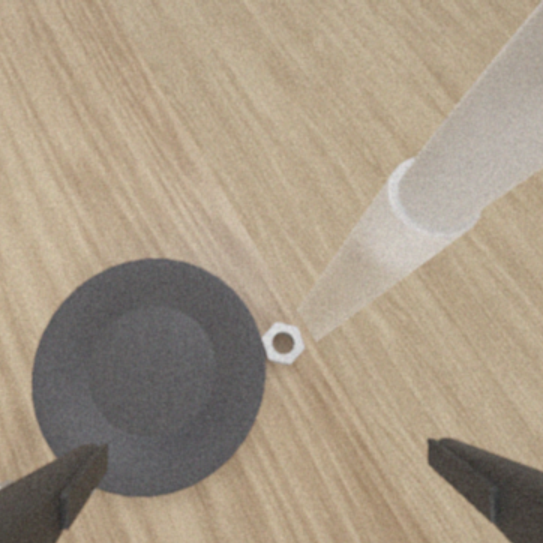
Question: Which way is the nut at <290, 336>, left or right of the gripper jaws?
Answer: The nut at <290, 336>? right.

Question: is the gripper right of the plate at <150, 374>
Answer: yes

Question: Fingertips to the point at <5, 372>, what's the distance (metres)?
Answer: Looks like 0.304 m.

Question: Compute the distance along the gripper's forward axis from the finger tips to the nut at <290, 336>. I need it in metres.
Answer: 0.219 m more.

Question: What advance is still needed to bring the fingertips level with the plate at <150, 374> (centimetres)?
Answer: Around 21.3 cm to go.

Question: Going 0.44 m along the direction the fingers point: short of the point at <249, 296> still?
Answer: no

